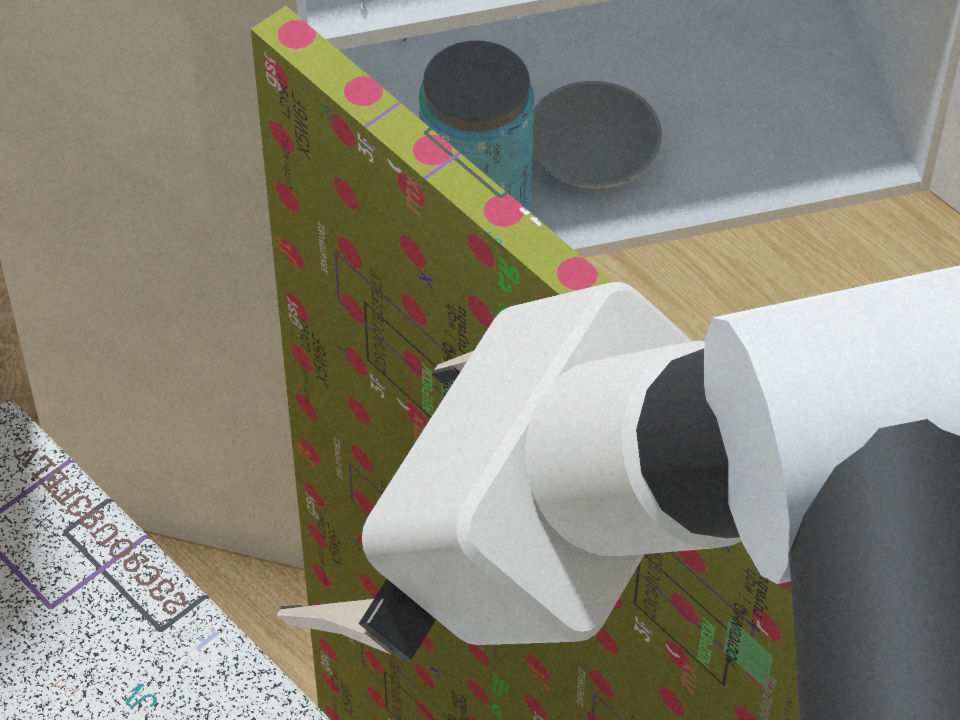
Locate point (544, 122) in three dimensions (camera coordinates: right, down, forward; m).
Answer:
(0.050, -0.183, 2.066)

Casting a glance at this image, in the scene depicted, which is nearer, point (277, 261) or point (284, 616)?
point (284, 616)

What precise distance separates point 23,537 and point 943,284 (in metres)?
0.586

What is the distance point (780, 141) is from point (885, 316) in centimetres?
146.6

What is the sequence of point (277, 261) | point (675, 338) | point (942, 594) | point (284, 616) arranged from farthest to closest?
point (277, 261)
point (284, 616)
point (675, 338)
point (942, 594)

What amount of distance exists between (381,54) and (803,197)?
1.164 ft

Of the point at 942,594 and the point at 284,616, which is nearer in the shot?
the point at 942,594

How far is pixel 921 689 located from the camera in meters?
0.567

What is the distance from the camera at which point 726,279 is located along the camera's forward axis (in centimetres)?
201.8

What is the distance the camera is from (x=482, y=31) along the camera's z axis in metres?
2.140

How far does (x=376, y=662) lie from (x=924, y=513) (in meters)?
0.965

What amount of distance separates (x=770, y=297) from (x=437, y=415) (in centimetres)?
124.3

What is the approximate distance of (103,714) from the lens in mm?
1083

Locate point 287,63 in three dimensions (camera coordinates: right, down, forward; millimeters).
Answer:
(-83, -127, 1150)

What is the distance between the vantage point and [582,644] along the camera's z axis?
1.280 metres

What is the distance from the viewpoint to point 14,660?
109.7 centimetres

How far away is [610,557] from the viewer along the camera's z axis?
0.750 m

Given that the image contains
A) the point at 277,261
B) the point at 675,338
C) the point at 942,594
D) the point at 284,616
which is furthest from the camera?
the point at 277,261

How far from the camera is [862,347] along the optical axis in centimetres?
62.0

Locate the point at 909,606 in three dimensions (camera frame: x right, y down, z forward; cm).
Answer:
(9.3, 5.3, 58.1)

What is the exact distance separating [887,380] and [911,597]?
0.188 feet

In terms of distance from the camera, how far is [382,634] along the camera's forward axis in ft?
2.556
